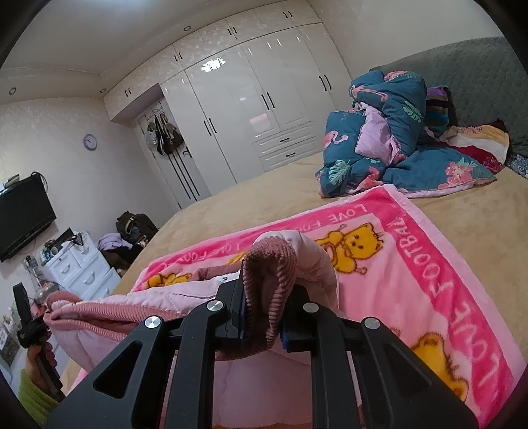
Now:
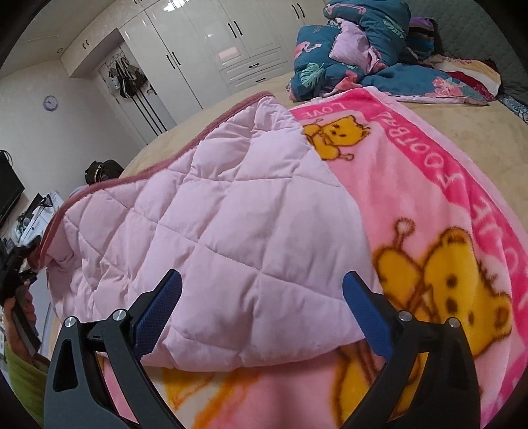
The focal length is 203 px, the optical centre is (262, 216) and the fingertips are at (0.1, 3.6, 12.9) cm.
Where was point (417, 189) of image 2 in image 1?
[410, 301]
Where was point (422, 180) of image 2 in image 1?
[417, 292]
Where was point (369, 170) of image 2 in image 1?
[376, 284]
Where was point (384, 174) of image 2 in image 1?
[388, 288]
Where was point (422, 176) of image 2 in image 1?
[417, 287]
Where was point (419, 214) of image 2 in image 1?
[406, 322]
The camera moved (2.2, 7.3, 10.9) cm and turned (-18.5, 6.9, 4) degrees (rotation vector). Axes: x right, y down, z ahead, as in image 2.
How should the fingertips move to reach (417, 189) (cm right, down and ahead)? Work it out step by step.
In image 1: (410, 301)
Lens distortion: too large to triangulate
Estimated depth: about 21.2 cm
Right of the camera: about 20.8 cm
Down from the camera: about -3.6 cm
From the fingertips = (right, down, depth) - fingertips = (20.8, -3.6, 21.2) - (0.1, 3.6, 12.9) = (20.7, -7.2, 8.3) cm
Between the fingers? no
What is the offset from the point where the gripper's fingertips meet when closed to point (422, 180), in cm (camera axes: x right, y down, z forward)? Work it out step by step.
In image 1: (417, 292)
Lens distortion: too large to triangulate
Estimated depth: about 21.7 cm
Right of the camera: about 22.7 cm
Down from the camera: about -5.1 cm
From the fingertips = (right, down, depth) - fingertips = (22.7, -5.1, 21.7) - (0.1, 3.6, 12.9) = (22.6, -8.7, 8.8) cm
Between the fingers? no
